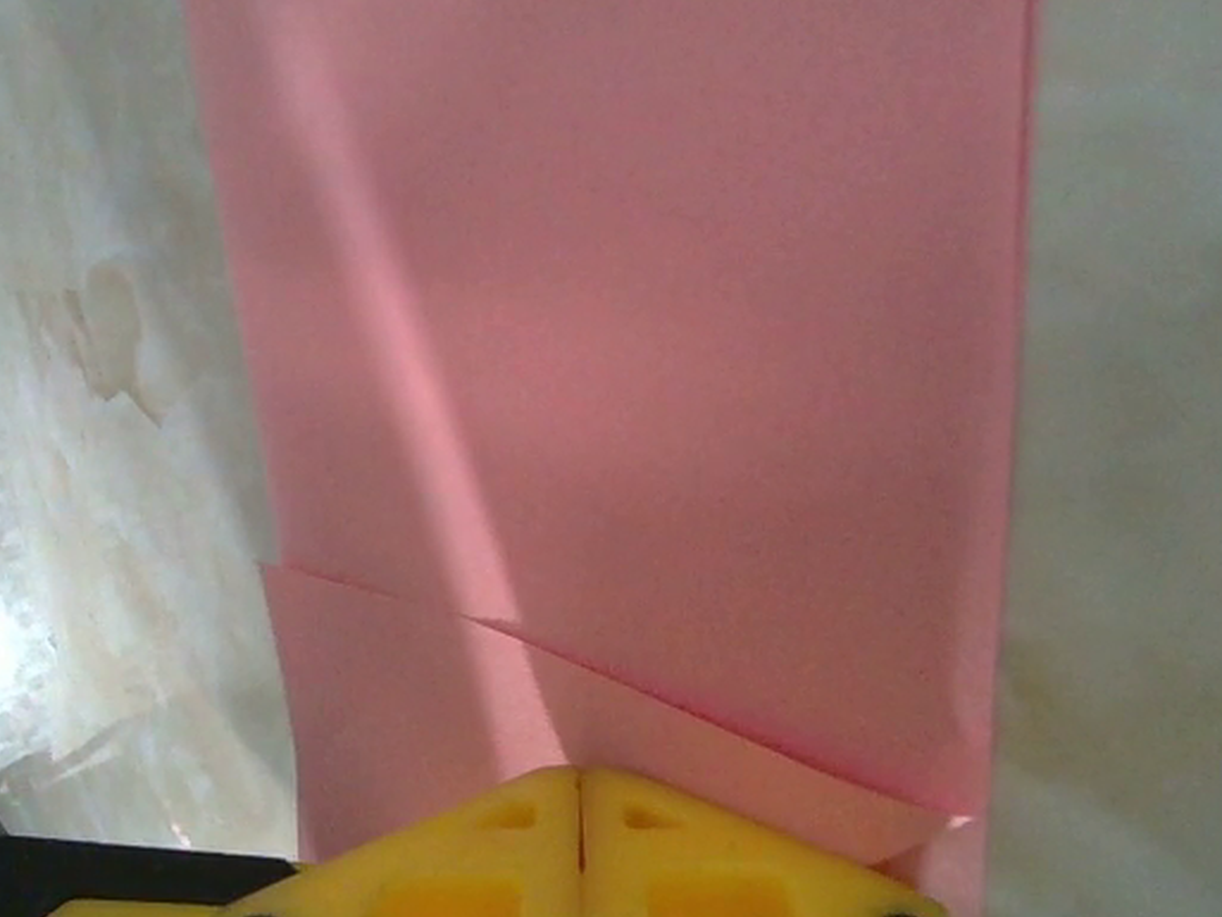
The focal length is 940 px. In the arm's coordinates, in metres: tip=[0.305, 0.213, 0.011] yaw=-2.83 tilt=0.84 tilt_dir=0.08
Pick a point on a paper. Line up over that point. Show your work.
Paper: at (622, 186)
Where the gripper would land: (593, 809)
Error right in the image ~ 0.004 m
Error up in the image ~ 0.061 m
Image right, in the arm's axes = (cos(yaw), sin(yaw)) = (cos(-2.83), sin(-2.83)) = (-0.952, -0.307)
Image up, in the arm's axes = (-sin(yaw), cos(yaw)) = (0.307, -0.952)
Move = error right * image right + error up * image up = 0.004 * (-0.952, -0.307) + 0.061 * (0.307, -0.952) = (0.015, -0.059) m
Goal = tip + move = (0.305, 0.213) + (0.015, -0.059) = (0.320, 0.154) m
Length of the move = sqrt(0.015**2 + (-0.059)**2) = 0.061 m
Lined up already (within 0.02 m)? 0.061 >= 0.02, so no
